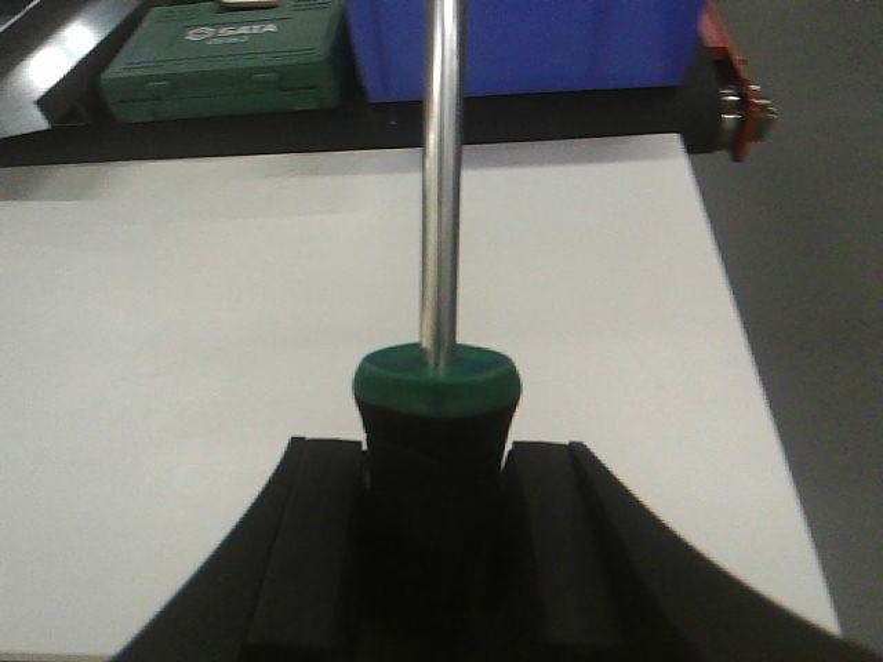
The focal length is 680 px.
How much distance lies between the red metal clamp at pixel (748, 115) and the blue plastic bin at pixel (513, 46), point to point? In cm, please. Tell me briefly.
That's roughly 32.3 cm.
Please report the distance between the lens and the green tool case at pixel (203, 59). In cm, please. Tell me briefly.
Roughly 97.3 cm.
